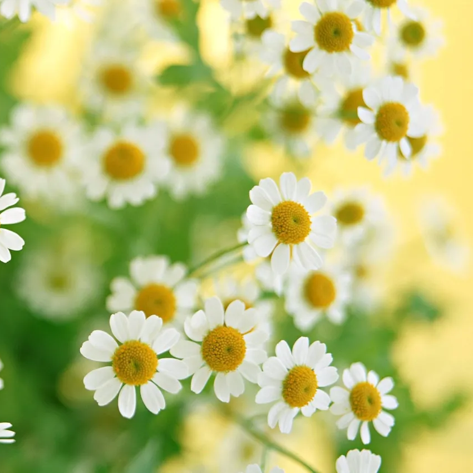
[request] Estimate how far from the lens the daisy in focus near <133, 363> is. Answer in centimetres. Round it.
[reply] 20
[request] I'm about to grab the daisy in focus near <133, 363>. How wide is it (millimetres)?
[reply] 19
